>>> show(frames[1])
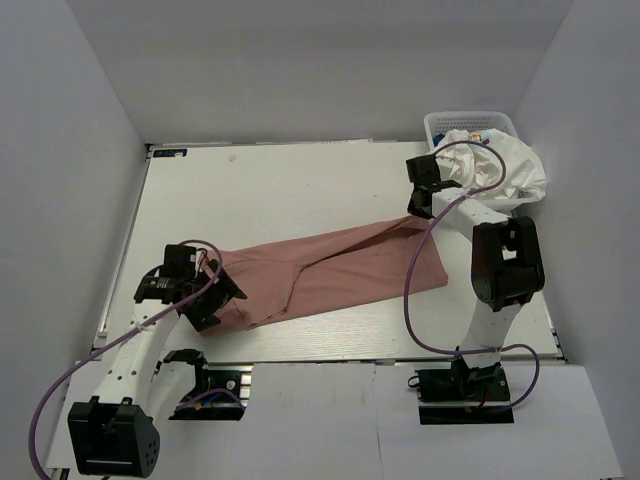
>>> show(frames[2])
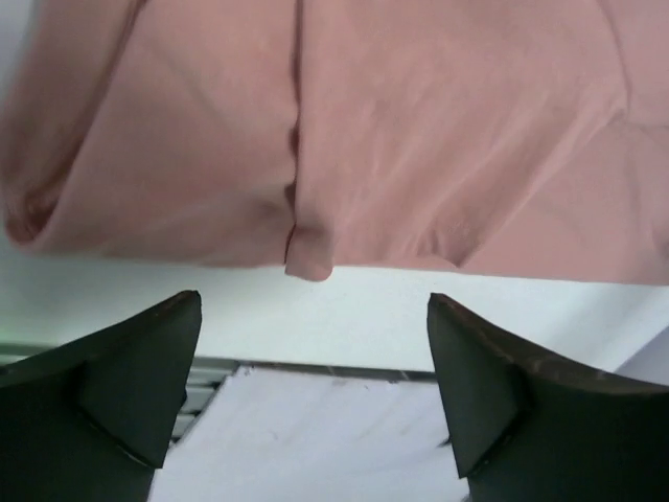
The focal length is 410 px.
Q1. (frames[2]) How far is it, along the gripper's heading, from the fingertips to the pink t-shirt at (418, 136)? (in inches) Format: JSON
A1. {"value_in": 3.9}

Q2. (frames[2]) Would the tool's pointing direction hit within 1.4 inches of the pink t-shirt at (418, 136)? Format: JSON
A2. {"value": false}

